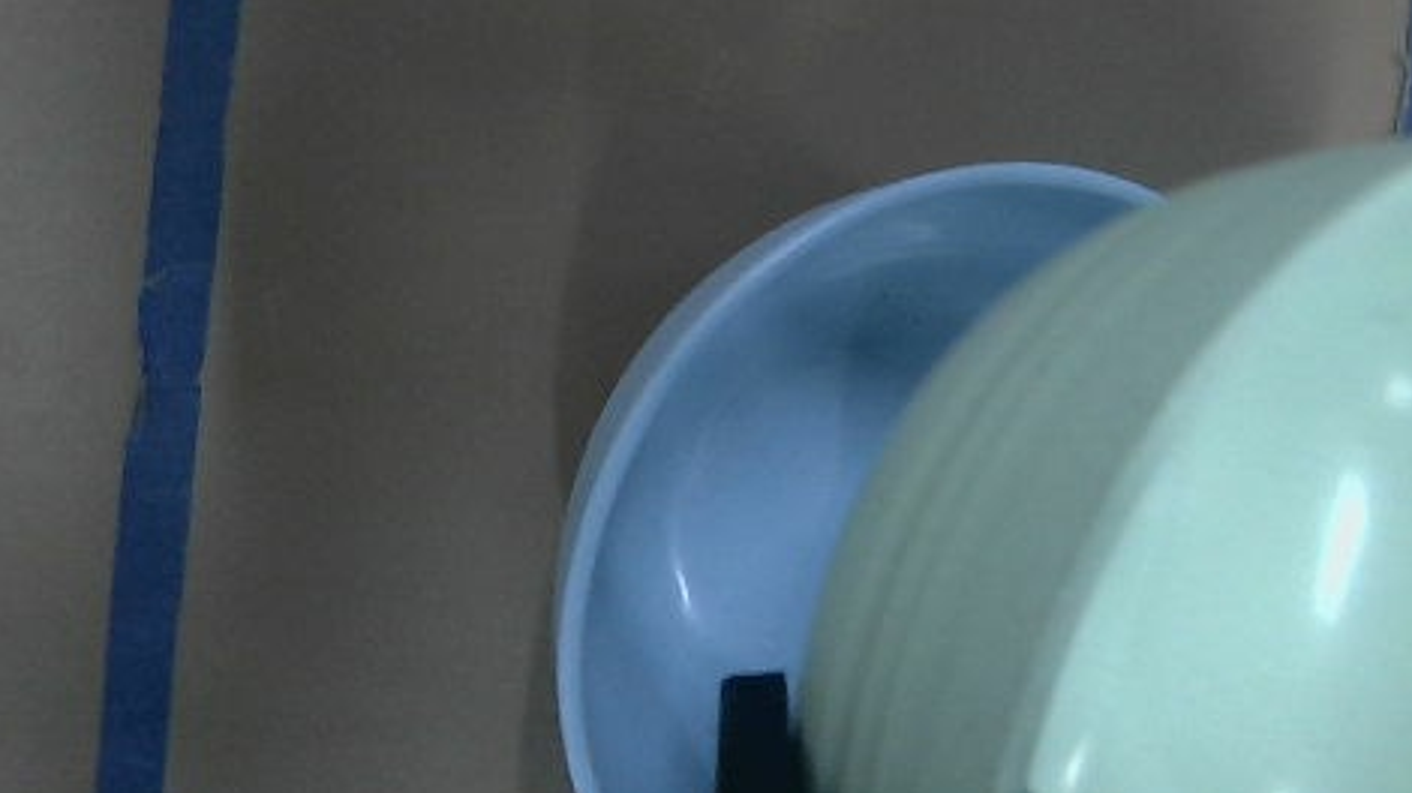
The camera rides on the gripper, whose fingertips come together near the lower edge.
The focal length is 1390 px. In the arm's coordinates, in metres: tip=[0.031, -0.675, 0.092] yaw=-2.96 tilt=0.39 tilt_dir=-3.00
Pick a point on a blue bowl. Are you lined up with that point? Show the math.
Blue bowl: pixel (740, 560)
Spot straight below the gripper: (654, 563)
Error right in the image ≈ 0.019 m
Error up in the image ≈ -0.004 m
Image right, in the arm's axes = (cos(yaw), sin(yaw)) = (cos(-2.96), sin(-2.96)) = (-0.984, -0.181)
Image up, in the arm's axes = (-sin(yaw), cos(yaw)) = (0.181, -0.984)
Move = error right * image right + error up * image up = 0.019 * (-0.984, -0.181) + (-0.004) * (0.181, -0.984) = (-0.019, 0.000) m
Goal = tip + move = (0.031, -0.675) + (-0.019, 0.000) = (0.012, -0.675) m
Length of the move = sqrt((-0.019)^2 + 0.000^2) = 0.019 m
Lined up (within 0.02 m)? 0.019 < 0.02, so yes
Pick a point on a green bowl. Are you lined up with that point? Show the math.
Green bowl: pixel (1281, 560)
Spot straight below the gripper: (654, 563)
Error right in the image ≈ 0.088 m
Error up in the image ≈ 0.002 m
Image right, in the arm's axes = (cos(yaw), sin(yaw)) = (cos(-2.96), sin(-2.96)) = (-0.984, -0.181)
Image up, in the arm's axes = (-sin(yaw), cos(yaw)) = (0.181, -0.984)
Move = error right * image right + error up * image up = 0.088 * (-0.984, -0.181) + 0.002 * (0.181, -0.984) = (-0.086, -0.018) m
Goal = tip + move = (0.031, -0.675) + (-0.086, -0.018) = (-0.055, -0.693) m
Length of the move = sqrt((-0.086)^2 + (-0.018)^2) = 0.088 m
Lined up (within 0.02 m)? 0.088 >= 0.02, so no
